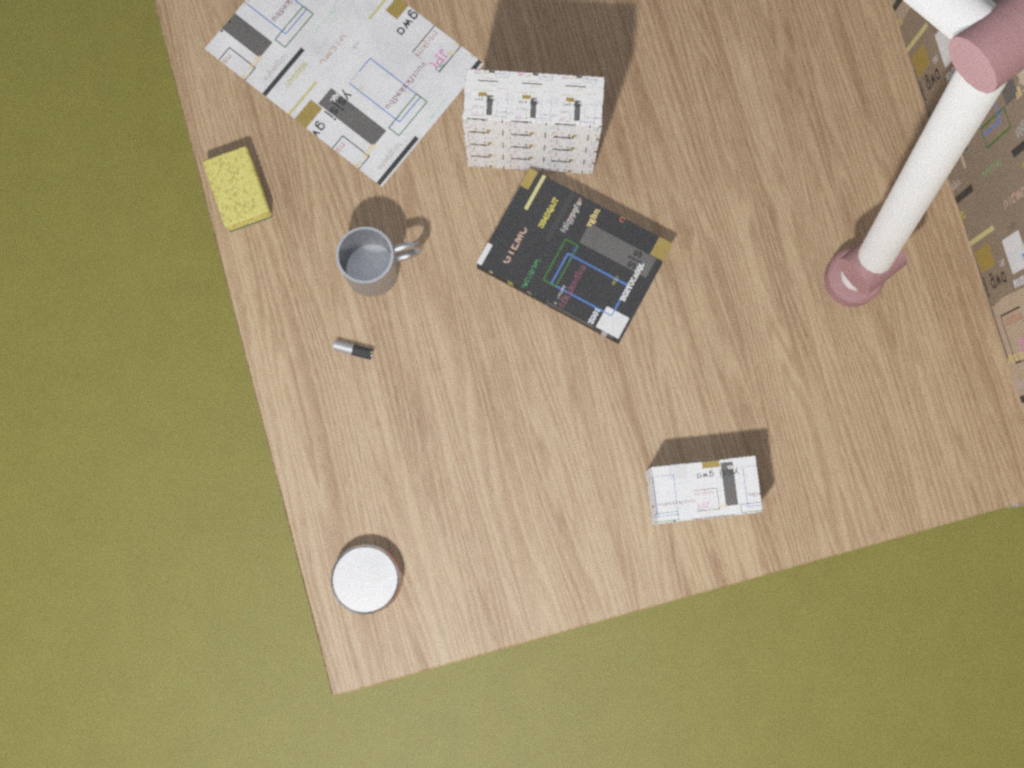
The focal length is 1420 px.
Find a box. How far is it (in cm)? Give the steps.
Location: (532, 120)
Opposite edges: (463, 117), (601, 125)
Apparent span = √((601 − 463)² + (125 − 117)²) = 138 px
Actual span ≈ 15.8 cm
Depth = focal length × actual span ÷ apparent span = 1420 × 15.8 ÷ 138 = 162.6 cm
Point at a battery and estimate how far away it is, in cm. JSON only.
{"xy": [353, 349], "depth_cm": 177.9}
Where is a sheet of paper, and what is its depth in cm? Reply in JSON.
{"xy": [348, 71], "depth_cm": 183.9}
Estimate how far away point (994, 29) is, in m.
1.104
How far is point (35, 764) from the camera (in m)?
2.437
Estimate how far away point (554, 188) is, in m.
1.787
